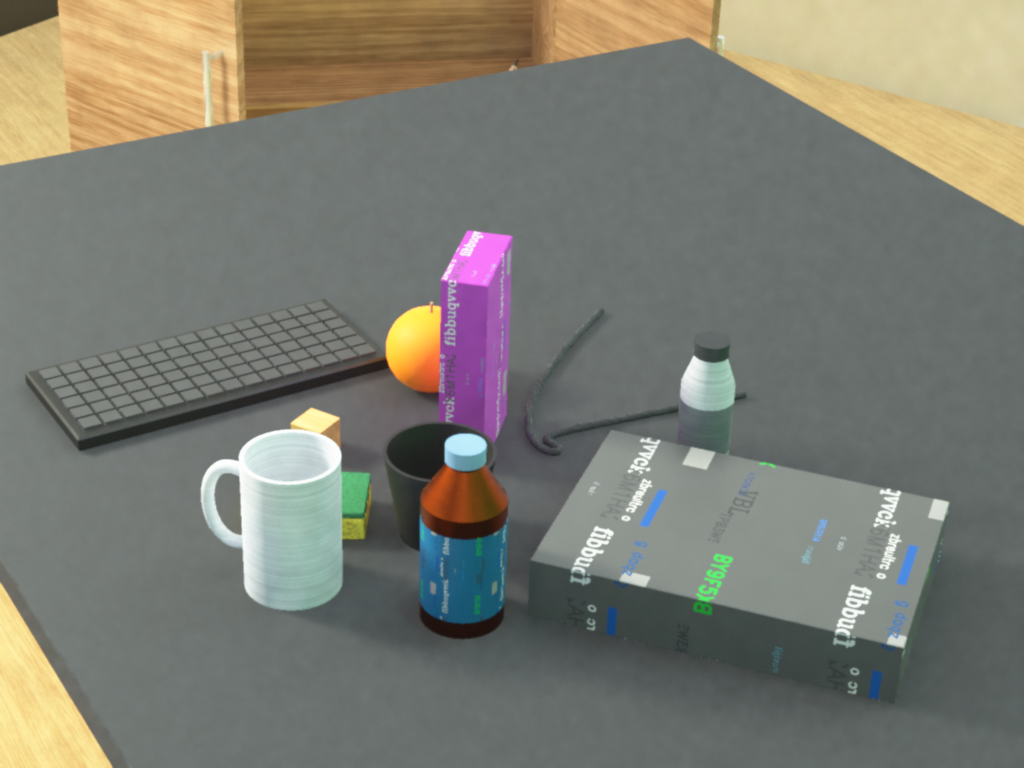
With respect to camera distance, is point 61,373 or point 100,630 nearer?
point 100,630

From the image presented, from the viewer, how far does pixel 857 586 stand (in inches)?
58.41

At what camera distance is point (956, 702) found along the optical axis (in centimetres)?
145.3

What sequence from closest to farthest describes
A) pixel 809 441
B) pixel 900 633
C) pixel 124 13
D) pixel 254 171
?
pixel 900 633 < pixel 809 441 < pixel 254 171 < pixel 124 13

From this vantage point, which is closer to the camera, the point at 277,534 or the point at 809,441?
the point at 277,534

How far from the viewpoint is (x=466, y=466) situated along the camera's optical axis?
144.2 cm

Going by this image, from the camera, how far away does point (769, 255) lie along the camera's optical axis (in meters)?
2.073

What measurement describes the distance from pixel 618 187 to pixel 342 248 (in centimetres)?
33.8

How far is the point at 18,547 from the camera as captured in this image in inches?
62.29

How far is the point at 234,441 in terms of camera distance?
172.8 cm

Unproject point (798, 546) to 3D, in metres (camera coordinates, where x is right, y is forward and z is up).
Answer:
(0.219, 1.526, -0.124)

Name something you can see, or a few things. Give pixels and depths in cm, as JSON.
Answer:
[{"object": "bottle", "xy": [707, 395], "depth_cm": 163.6}]

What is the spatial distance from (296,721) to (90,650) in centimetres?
17.5

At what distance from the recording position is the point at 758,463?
1627 mm

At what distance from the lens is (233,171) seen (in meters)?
2.211

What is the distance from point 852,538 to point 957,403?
1.102 feet

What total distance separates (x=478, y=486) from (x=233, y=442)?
353mm

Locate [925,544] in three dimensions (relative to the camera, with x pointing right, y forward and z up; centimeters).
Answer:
(31.7, 153.4, -12.3)
